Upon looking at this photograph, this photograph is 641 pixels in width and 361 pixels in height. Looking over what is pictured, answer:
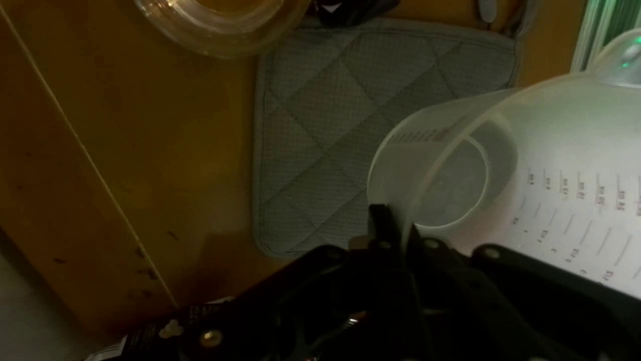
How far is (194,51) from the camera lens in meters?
0.237

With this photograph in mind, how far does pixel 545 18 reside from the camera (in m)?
0.281

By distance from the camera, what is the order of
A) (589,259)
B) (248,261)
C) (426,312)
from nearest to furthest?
(426,312) → (589,259) → (248,261)

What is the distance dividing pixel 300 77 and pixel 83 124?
14.7cm

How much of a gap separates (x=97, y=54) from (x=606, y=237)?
1.000 feet

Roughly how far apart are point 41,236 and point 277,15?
23.6 centimetres

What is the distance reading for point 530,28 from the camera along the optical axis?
28.2 centimetres

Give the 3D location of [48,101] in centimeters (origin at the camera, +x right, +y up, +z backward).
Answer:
(-17.4, 5.1, -23.2)

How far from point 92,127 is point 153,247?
0.108 meters

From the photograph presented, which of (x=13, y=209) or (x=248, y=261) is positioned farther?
(x=248, y=261)

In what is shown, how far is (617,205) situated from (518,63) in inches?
6.01

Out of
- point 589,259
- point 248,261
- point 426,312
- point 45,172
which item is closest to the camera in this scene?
point 426,312

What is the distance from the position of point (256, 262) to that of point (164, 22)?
207 mm

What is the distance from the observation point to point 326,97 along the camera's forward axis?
271mm

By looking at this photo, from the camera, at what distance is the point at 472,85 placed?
29.4 centimetres

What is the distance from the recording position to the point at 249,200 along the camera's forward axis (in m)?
0.301

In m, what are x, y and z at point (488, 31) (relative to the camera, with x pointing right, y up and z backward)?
(0.122, 0.113, -0.275)

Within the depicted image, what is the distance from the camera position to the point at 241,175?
28.8 centimetres

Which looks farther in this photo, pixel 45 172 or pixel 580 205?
pixel 45 172

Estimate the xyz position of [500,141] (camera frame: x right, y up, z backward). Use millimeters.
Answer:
(101, 24, -212)

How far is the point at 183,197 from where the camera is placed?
28.6 centimetres

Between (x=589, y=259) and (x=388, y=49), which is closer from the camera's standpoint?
(x=589, y=259)

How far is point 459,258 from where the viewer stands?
0.123 metres
